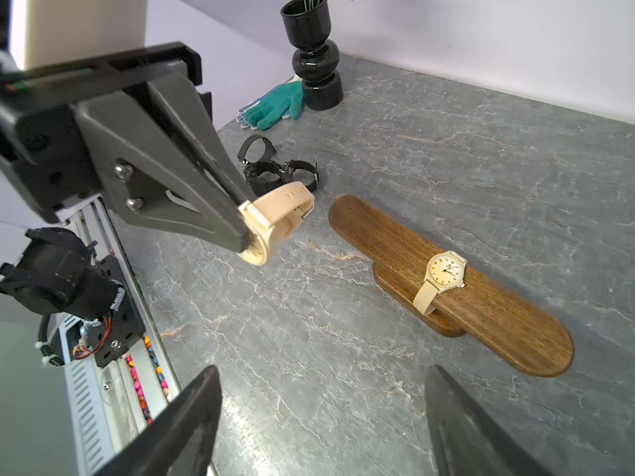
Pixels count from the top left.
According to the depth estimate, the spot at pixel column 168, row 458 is 68 millimetres from the camera.
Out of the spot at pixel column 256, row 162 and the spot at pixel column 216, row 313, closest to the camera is the spot at pixel column 216, row 313.
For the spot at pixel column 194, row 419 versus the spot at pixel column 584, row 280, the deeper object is the spot at pixel column 584, row 280.
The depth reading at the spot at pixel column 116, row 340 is 394 millimetres.
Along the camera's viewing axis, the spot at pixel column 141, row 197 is 126 millimetres out.
